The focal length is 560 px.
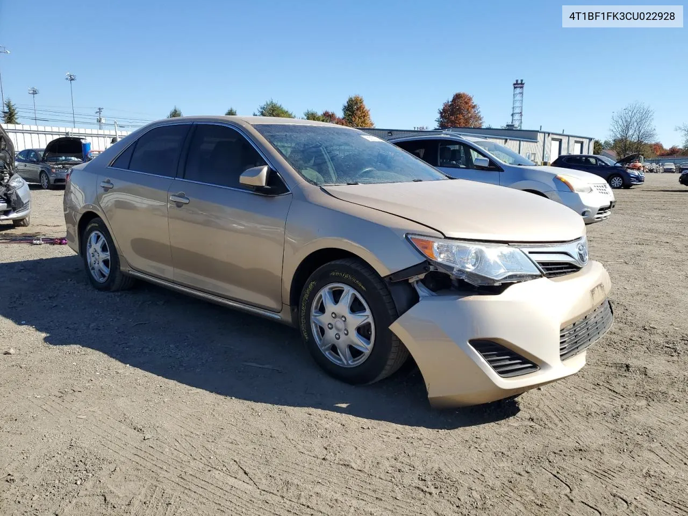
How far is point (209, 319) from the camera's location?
4.79 m

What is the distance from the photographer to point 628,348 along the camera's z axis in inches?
166

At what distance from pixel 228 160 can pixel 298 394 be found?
1907mm

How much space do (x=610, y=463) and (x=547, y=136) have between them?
55411 millimetres

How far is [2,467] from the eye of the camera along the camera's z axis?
8.57 ft

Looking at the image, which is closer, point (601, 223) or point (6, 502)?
point (6, 502)

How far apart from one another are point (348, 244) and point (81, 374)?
198cm

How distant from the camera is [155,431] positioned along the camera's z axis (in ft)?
9.72

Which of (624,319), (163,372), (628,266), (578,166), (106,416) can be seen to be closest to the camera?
(106,416)

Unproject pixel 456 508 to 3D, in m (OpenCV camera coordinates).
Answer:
(0.48, 1.07, 2.38)

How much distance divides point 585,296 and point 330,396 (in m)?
1.61

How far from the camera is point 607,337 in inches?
175

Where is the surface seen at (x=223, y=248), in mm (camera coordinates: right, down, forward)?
(-883, -73, 4094)

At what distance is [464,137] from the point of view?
10.5m

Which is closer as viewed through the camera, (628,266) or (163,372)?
(163,372)

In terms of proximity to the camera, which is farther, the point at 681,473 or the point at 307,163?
the point at 307,163

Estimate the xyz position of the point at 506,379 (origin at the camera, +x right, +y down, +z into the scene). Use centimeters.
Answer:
(86, 64, 294)

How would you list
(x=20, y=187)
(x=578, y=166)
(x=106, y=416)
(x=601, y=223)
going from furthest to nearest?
(x=578, y=166), (x=601, y=223), (x=20, y=187), (x=106, y=416)

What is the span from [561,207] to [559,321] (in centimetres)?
115

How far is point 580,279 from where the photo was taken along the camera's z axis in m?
3.29

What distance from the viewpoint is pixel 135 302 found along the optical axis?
524 cm

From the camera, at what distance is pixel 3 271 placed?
6445 mm

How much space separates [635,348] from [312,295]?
2.53m
